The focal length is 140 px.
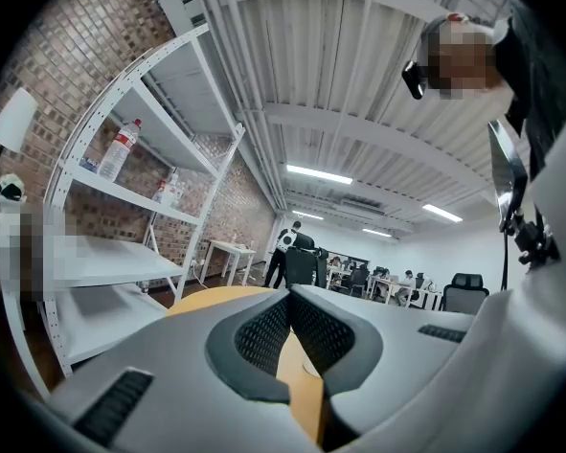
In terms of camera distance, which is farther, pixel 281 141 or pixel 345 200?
pixel 345 200

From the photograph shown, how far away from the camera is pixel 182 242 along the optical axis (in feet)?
5.31

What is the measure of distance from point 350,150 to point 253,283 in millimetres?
3180

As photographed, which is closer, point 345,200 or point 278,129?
point 278,129

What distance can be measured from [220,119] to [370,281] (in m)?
5.10

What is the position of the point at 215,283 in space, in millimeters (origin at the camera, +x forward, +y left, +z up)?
(2307, 1175, -981)

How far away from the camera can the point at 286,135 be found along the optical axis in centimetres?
223.7

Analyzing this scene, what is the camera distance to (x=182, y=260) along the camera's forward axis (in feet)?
5.52

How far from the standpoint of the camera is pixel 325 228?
450.5 cm

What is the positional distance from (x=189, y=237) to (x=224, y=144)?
1.34 meters

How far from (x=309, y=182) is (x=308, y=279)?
2.45m

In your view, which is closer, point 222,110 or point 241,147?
point 222,110

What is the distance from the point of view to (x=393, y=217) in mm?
3812

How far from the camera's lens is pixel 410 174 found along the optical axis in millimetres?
2053

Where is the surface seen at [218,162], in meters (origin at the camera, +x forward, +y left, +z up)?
(1.783, 0.881, 0.868)

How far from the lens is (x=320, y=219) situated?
4.54m

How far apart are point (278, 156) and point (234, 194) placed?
1298 millimetres

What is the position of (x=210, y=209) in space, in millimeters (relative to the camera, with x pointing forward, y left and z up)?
(1978, 1059, 244)

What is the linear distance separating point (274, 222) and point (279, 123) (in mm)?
3547

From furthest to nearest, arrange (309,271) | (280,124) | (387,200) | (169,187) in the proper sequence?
(387,200) → (280,124) → (309,271) → (169,187)

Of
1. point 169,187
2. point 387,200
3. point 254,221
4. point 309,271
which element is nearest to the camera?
point 169,187

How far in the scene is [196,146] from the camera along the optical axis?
1.35 meters

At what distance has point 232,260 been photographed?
3.09 m
